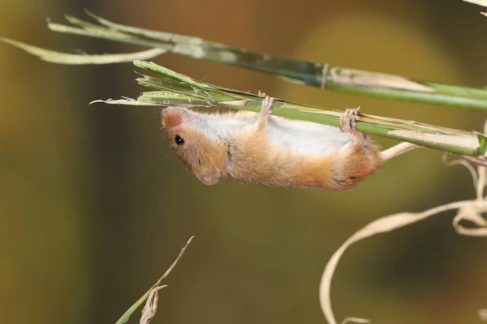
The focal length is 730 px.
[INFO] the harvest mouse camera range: 22.0 cm
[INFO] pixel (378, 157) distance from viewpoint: 21.4 cm
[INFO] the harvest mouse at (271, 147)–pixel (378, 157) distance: 3.2 cm
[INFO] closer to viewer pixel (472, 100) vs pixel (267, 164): pixel (472, 100)
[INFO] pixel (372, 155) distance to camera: 21.3 cm
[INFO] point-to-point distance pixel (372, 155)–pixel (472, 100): 5.3 cm
